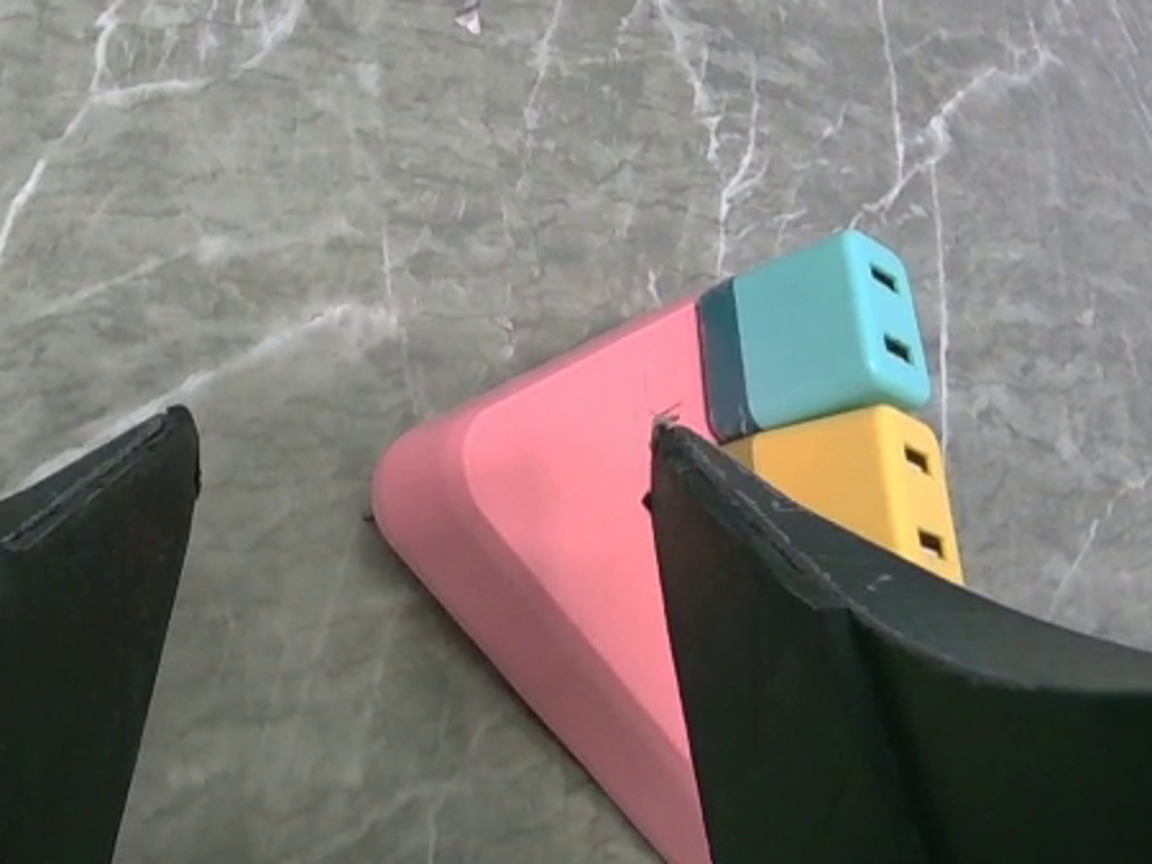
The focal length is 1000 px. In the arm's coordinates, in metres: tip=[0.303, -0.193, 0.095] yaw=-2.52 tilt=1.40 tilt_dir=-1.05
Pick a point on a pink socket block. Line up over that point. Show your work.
Pink socket block: pixel (507, 497)
Spot straight below the gripper: (241, 561)
Error right in the image ≈ 0.037 m
Error up in the image ≈ 0.008 m
Image right, in the arm's axes = (cos(yaw), sin(yaw)) = (cos(-2.52), sin(-2.52)) = (-0.813, -0.582)
Image up, in the arm's axes = (-sin(yaw), cos(yaw)) = (0.582, -0.813)
Move = error right × image right + error up × image up = 0.037 × (-0.813, -0.582) + 0.008 × (0.582, -0.813) = (-0.025, -0.028) m
Goal = tip + move = (0.303, -0.193) + (-0.025, -0.028) = (0.278, -0.221) m
Length of the move = √((-0.025)² + (-0.028)²) = 0.038 m
Already lined up (within 0.02 m)? 0.038 ≥ 0.02, so no
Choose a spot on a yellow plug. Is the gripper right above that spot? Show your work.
Yellow plug: pixel (864, 469)
Spot straight below the gripper: (241, 561)
Error right in the image ≈ 0.104 m
Error up in the image ≈ 0.016 m
Image right, in the arm's axes = (cos(yaw), sin(yaw)) = (cos(-2.52), sin(-2.52)) = (-0.813, -0.582)
Image up, in the arm's axes = (-sin(yaw), cos(yaw)) = (0.582, -0.813)
Move = error right × image right + error up × image up = 0.104 × (-0.813, -0.582) + 0.016 × (0.582, -0.813) = (-0.075, -0.074) m
Goal = tip + move = (0.303, -0.193) + (-0.075, -0.074) = (0.228, -0.267) m
Length of the move = √((-0.075)² + (-0.074)²) = 0.105 m
Lined up (within 0.02 m)? 0.105 ≥ 0.02, so no
